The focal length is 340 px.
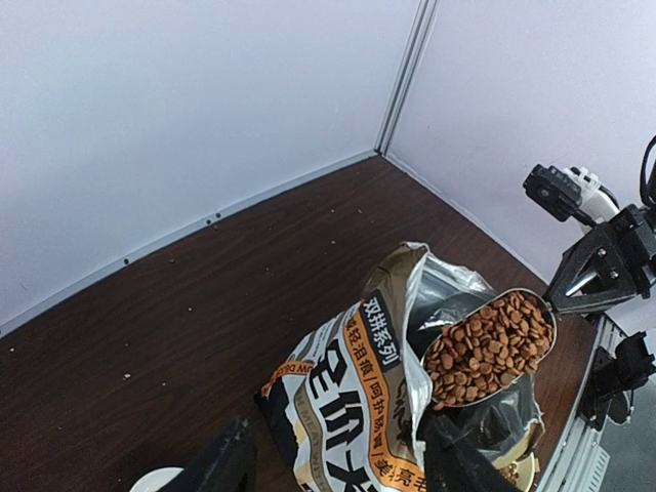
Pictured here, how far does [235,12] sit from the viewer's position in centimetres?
39.0

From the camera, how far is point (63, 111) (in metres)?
0.306

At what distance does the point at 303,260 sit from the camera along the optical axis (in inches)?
23.28

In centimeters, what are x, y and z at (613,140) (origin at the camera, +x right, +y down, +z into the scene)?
(55.0, -23.0, 50.9)

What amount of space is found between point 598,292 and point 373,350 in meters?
0.197

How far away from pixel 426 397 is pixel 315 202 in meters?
0.580

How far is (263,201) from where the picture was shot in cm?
67.2

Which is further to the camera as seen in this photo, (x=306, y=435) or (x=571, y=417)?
(x=571, y=417)

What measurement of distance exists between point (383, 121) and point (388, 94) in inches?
3.26

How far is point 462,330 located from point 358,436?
0.099m

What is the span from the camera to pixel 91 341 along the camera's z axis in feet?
1.331

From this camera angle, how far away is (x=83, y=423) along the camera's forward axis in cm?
33.0

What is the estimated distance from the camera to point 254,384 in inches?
16.93

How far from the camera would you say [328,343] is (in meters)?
0.260

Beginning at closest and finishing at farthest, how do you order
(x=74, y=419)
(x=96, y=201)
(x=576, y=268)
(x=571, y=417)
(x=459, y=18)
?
(x=576, y=268) → (x=74, y=419) → (x=96, y=201) → (x=571, y=417) → (x=459, y=18)

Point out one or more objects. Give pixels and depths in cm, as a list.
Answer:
- metal scoop (490, 346): 21.1 cm

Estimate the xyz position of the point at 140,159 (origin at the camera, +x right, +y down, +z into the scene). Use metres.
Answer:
(-0.289, -0.144, 0.443)

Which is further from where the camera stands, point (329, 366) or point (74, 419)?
point (74, 419)
